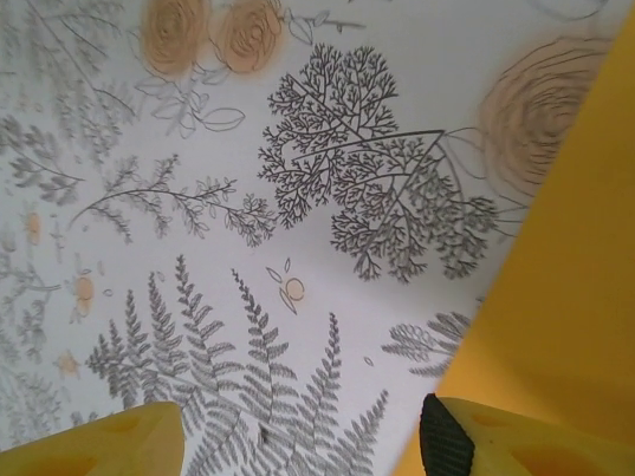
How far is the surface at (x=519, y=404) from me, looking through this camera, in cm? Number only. 11.8
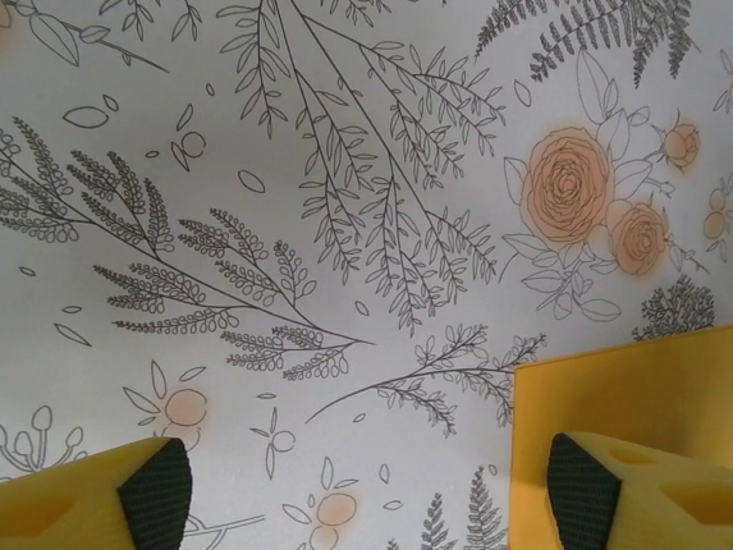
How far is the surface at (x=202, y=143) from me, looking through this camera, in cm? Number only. 12.2
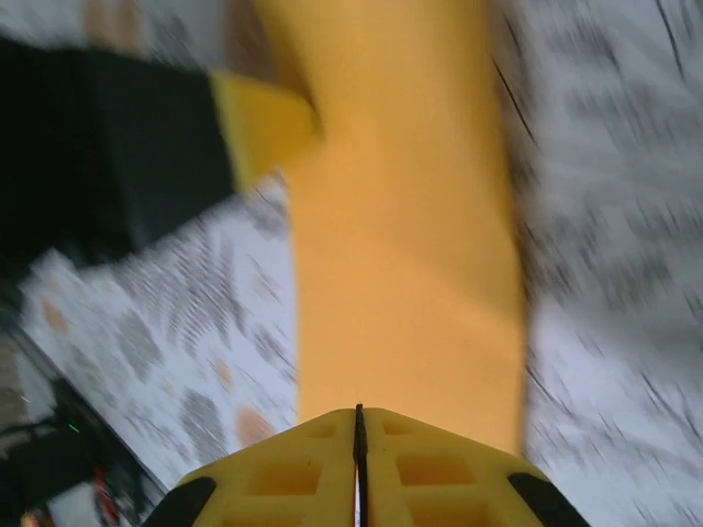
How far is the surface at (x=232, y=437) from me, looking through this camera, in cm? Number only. 24.3
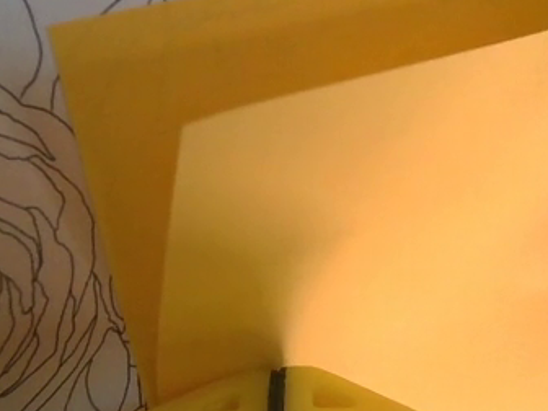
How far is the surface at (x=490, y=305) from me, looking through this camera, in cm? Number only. 12.2
